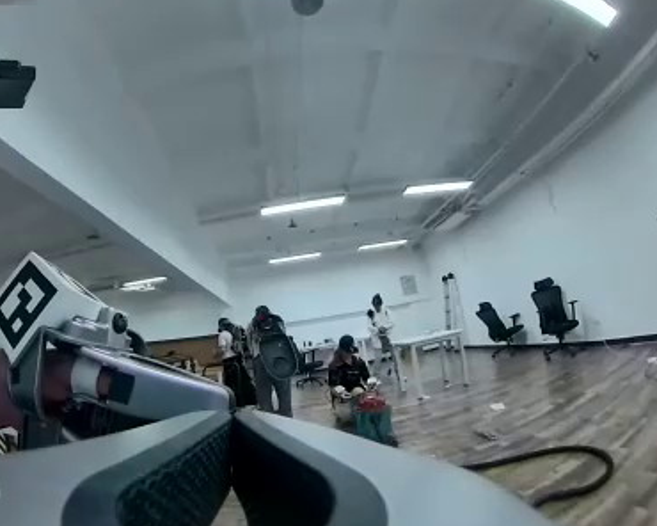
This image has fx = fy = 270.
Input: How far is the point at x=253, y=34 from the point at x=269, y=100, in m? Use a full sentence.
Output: The 3D distance between the point at x=253, y=34 and the point at x=269, y=100 comes to 0.86 meters.
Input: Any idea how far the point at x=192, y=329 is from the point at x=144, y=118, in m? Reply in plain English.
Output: Straight-line distance, the point at x=192, y=329 to the point at x=144, y=118: 4.64 meters.
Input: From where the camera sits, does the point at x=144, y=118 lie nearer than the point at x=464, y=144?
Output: Yes
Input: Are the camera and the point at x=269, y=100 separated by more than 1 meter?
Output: Yes
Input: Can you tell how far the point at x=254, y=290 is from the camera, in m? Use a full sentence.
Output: Along the camera's viewing axis, the point at x=254, y=290 is 6.01 meters out.
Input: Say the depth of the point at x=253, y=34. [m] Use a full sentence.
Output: The distance between the camera and the point at x=253, y=34 comes out to 2.12 meters.
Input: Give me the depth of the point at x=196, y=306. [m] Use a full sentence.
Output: The point at x=196, y=306 has a depth from the camera of 5.67 meters.
